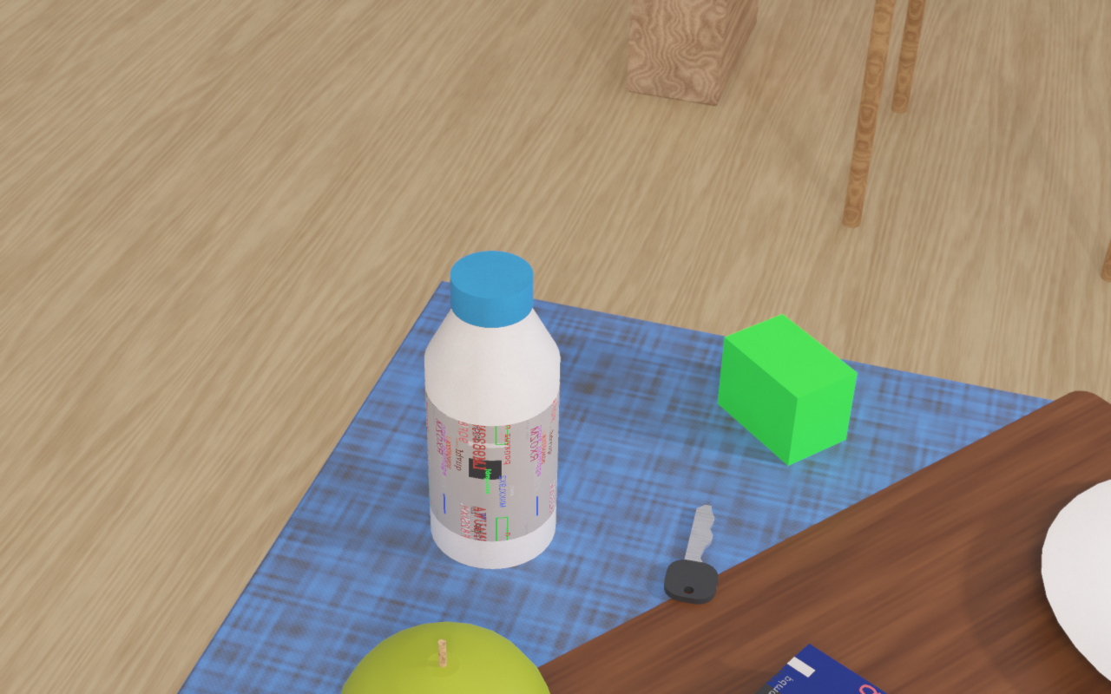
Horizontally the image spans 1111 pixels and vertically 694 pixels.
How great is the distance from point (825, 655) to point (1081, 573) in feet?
0.38

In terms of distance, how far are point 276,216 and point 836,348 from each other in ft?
2.81

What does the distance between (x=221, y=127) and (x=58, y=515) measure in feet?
3.01

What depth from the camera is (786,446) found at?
0.68m

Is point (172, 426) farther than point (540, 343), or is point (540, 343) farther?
point (172, 426)

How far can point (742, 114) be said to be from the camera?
8.808ft

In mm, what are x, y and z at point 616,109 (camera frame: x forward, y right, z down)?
(2688, 102, -398)

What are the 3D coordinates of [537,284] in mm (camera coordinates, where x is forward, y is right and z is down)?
(2279, -25, -88)

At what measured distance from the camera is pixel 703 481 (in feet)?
2.21

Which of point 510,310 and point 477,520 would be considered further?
point 477,520

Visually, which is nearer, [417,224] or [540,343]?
[540,343]

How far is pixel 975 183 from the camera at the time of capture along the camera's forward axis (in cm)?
252.2

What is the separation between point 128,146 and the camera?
256.3 centimetres

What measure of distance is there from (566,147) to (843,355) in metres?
0.65

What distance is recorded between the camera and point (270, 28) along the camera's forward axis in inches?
114.33

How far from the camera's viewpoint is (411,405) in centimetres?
71.0

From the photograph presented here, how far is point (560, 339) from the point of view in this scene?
751 mm
